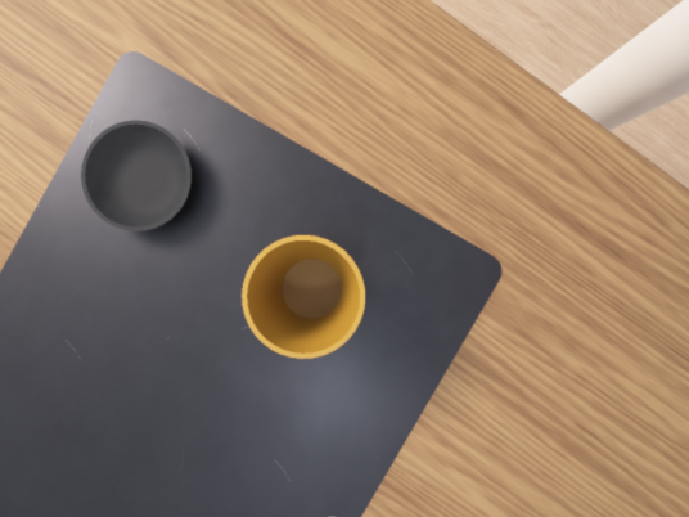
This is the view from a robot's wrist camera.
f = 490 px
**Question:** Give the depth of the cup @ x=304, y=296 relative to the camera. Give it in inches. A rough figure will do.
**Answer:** 15 inches

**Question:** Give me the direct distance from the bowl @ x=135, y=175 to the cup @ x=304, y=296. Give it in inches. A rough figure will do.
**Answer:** 6 inches

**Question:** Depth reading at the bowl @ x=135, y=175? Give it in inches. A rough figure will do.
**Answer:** 15 inches

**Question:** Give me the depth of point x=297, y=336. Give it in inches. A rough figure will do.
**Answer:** 13 inches

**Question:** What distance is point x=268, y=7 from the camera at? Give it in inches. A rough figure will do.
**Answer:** 15 inches

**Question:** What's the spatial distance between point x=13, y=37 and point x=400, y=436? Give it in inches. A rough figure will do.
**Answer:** 17 inches

